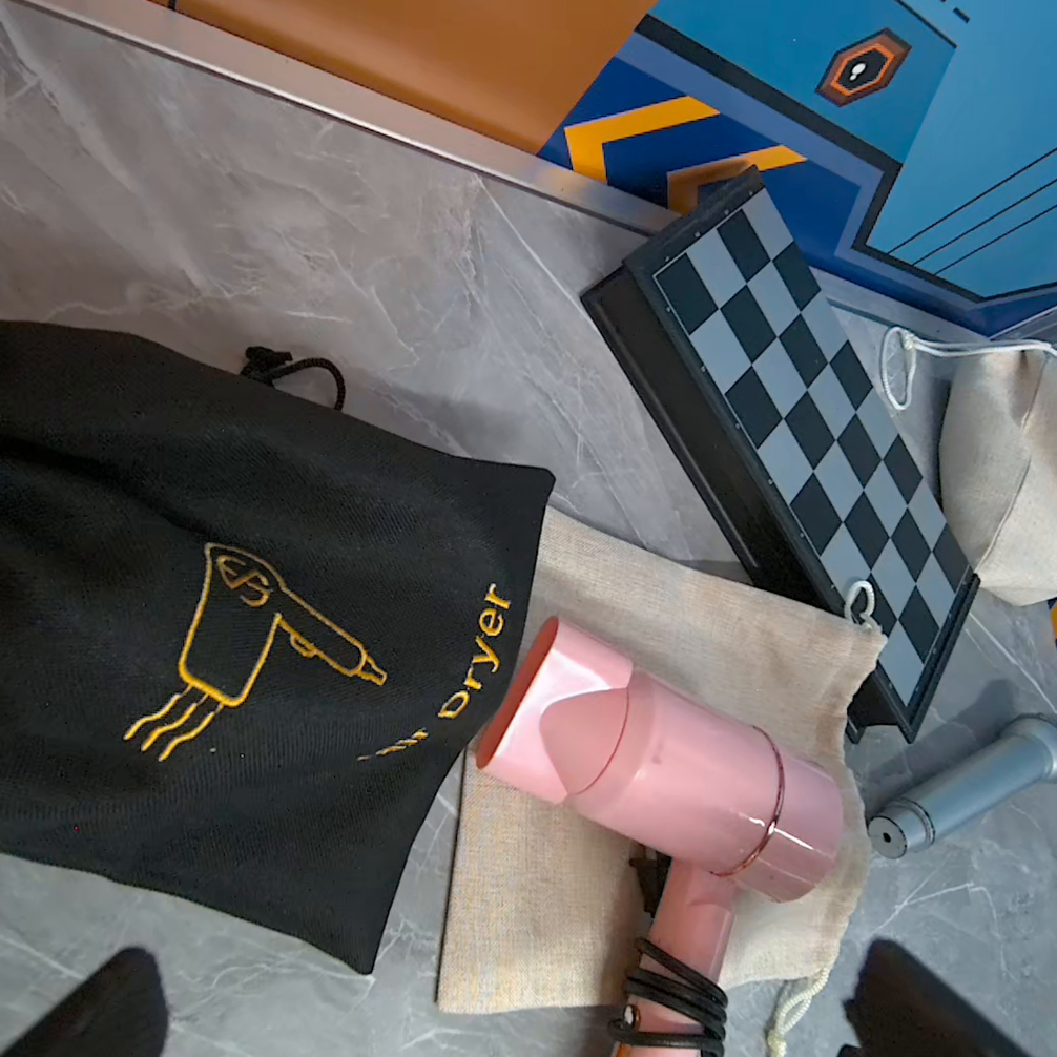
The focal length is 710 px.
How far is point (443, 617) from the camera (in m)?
0.24
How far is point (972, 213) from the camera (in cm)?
53.6
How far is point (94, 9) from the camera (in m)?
0.29
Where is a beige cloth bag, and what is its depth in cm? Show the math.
Location: (1021, 442)
Endpoints: (1009, 351), (1032, 602)
Apparent size = √((1032 - 1009)² + (602 - 351)²) = 252 px
Real size ≈ 19.0 cm
Depth = focal length · real size / apparent size = 710 · 19.0 / 252 = 53.5 cm
